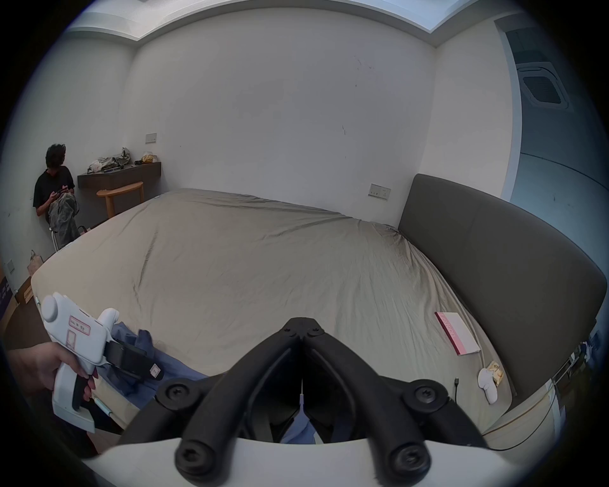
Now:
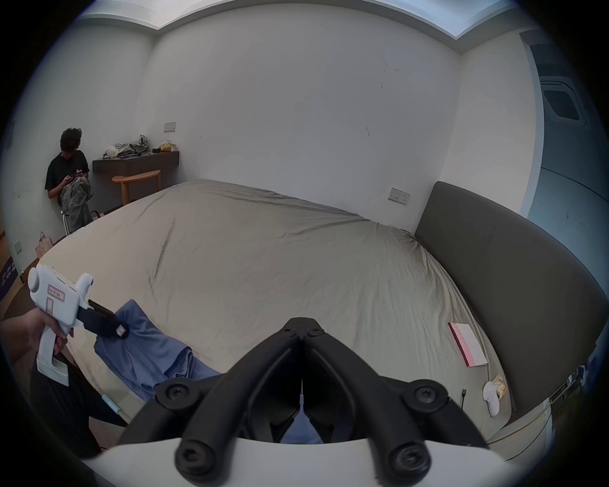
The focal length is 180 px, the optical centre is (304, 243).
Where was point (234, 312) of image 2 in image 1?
[214, 314]
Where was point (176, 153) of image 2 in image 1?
[158, 164]
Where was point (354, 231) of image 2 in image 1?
[334, 229]
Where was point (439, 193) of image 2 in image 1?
[419, 185]
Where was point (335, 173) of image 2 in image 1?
[314, 173]
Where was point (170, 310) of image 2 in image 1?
[154, 315]
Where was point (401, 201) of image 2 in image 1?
[382, 196]
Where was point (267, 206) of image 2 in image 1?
[247, 210]
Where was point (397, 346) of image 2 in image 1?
[380, 339]
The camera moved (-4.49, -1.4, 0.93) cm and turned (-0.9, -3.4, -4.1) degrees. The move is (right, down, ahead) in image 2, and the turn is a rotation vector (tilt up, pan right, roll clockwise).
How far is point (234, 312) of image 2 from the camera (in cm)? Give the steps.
In image 1: (214, 314)
Lens distortion: too large to triangulate
Depth ≈ 41.6 cm
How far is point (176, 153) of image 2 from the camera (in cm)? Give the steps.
In image 1: (158, 164)
Lens distortion: too large to triangulate
Depth ≈ 127.9 cm
